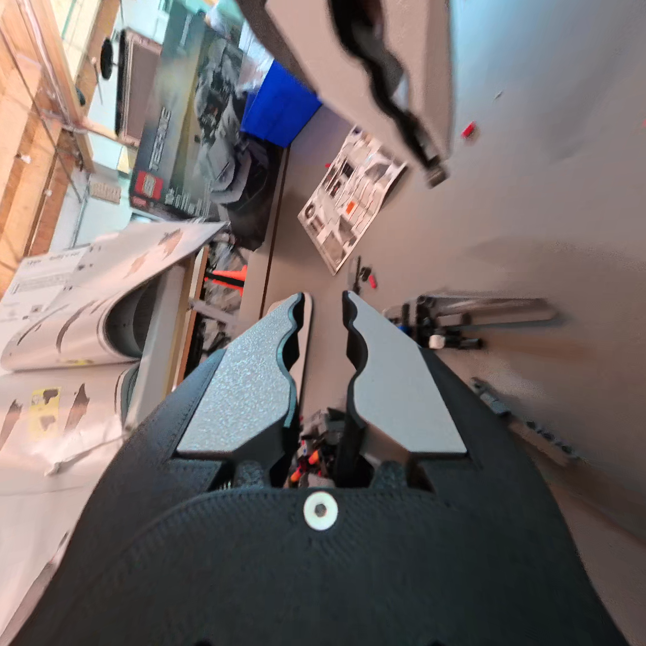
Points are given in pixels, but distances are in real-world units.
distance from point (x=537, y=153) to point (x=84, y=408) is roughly 42.6 centimetres
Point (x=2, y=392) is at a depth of 29.5 centimetres.
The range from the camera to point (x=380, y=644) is 3.6 centimetres.
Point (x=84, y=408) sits 26.6 centimetres from the camera.
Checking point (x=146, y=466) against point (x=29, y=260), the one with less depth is point (x=146, y=466).
